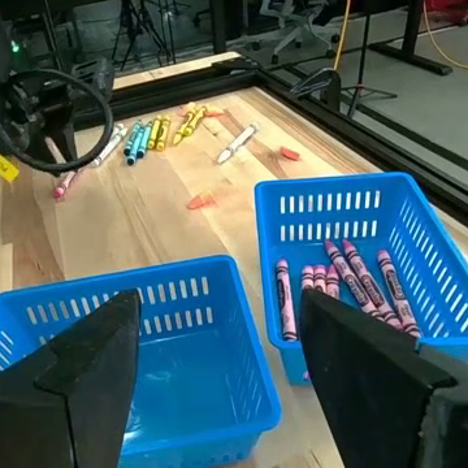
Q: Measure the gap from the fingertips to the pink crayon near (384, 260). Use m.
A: 0.243m.
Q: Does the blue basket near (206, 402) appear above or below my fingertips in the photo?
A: Below.
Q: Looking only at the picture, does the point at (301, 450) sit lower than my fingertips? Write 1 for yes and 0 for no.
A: 1.
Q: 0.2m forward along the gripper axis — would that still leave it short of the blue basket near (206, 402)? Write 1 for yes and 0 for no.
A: 0
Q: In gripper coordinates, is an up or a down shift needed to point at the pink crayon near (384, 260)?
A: Down.
